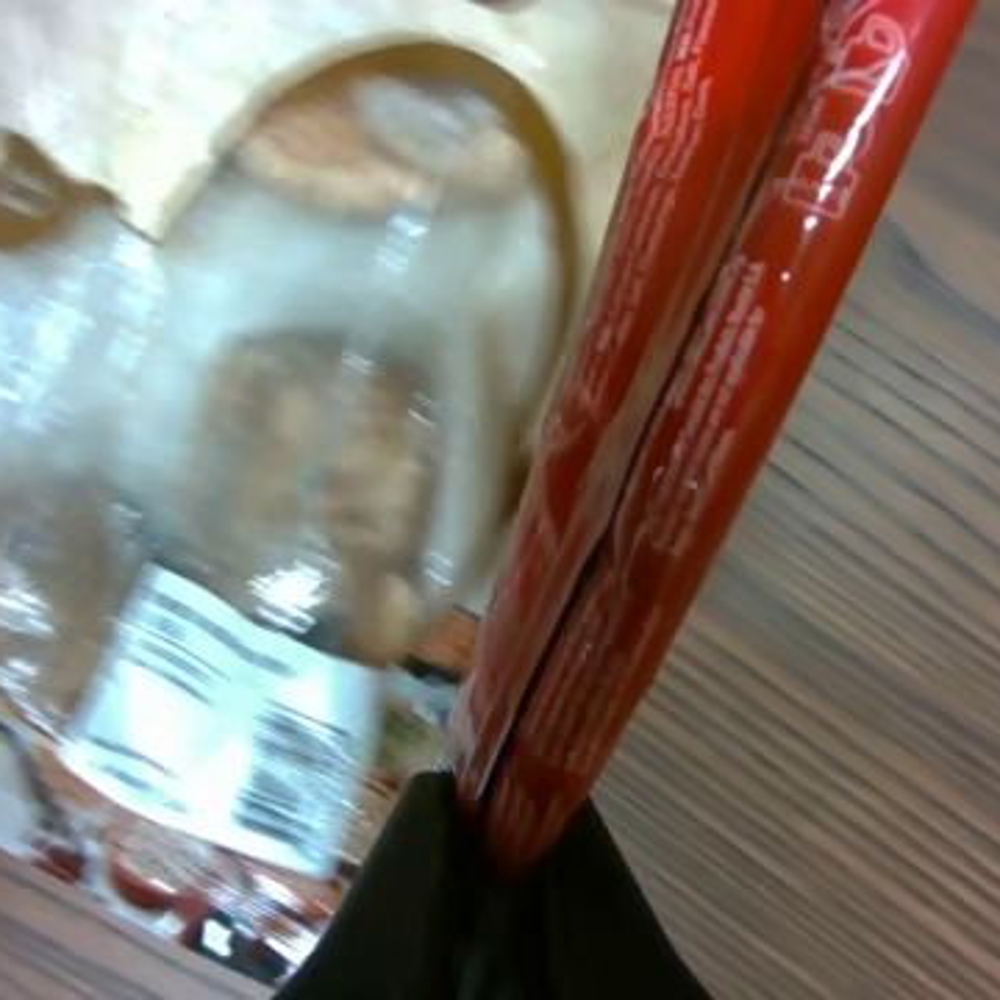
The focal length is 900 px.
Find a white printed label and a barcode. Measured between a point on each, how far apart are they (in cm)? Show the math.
White printed label: at (226, 720), depth ≈ 15.6 cm
Barcode: at (293, 801), depth ≈ 15.6 cm
Offset in the image plane ≈ 1.8 cm
Depth offset = 15.6 - 15.6 = 0.0 cm
Distance = sqrt(offset in the image plane^2 + depth offset^2) = sqrt(1.8^2 + 0.0^2) = 1.8 cm
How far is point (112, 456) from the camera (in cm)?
16.2
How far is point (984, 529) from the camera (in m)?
0.156
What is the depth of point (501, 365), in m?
0.151
